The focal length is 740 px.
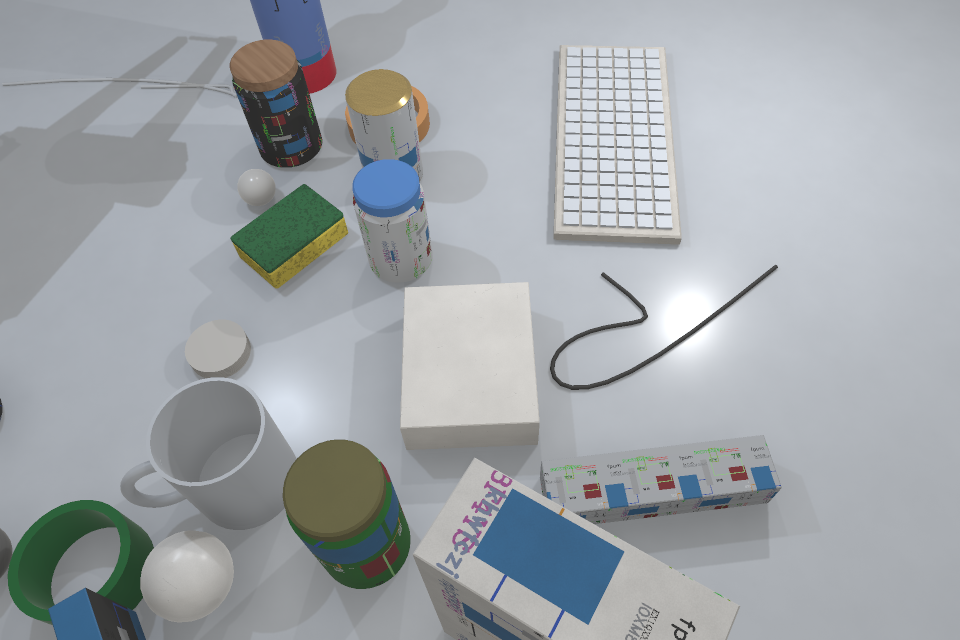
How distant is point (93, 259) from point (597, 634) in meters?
0.664

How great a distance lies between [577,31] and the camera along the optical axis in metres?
0.957

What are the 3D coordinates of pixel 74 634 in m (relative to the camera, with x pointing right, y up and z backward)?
(-0.274, -0.212, -0.500)

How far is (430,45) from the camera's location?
95.2cm

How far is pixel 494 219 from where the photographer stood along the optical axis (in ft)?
2.602

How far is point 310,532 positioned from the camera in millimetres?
478

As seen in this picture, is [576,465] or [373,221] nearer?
[576,465]

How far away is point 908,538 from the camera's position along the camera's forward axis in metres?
0.599

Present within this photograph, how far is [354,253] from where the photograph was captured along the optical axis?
77.5 cm

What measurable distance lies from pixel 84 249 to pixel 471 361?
1.484 ft

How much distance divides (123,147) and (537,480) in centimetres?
62.5

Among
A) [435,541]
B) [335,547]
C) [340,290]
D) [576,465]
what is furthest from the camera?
[340,290]

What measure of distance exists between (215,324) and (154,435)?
0.575 ft

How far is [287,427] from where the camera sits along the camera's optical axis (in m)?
0.670

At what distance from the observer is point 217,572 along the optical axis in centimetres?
55.4

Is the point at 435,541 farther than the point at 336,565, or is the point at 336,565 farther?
the point at 336,565

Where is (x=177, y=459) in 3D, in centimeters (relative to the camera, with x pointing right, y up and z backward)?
(-24.5, -11.3, -60.0)
